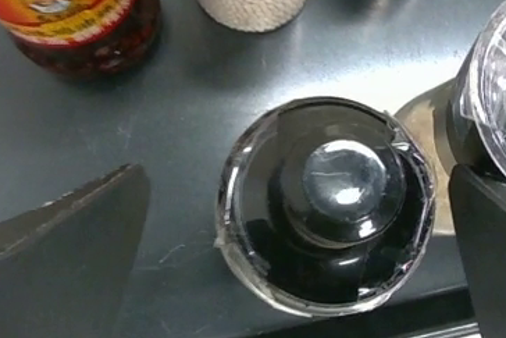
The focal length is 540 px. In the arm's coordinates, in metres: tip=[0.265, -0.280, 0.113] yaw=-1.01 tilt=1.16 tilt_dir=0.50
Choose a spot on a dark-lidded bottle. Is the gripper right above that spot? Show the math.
Dark-lidded bottle: at (325, 203)
Where the gripper would land: (296, 177)
Error right in the picture ~ 0.003 m
Error up in the picture ~ -0.012 m
Picture right, in the arm's axes = (cos(yaw), sin(yaw)) = (cos(-1.01), sin(-1.01)) = (0.532, -0.847)
Picture up, in the arm's axes = (-sin(yaw), cos(yaw)) = (0.847, 0.532)
Move = error right * picture right + error up * picture up = 0.003 * (0.532, -0.847) + (-0.012) * (0.847, 0.532) = (-0.009, -0.009) m
New position = tip + move = (0.265, -0.280) + (-0.009, -0.009) = (0.256, -0.289) m
Distance to move = sqrt((-0.009)**2 + (-0.009)**2) = 0.013 m
Lined up (within 0.02 m)? 0.013 < 0.02, so yes
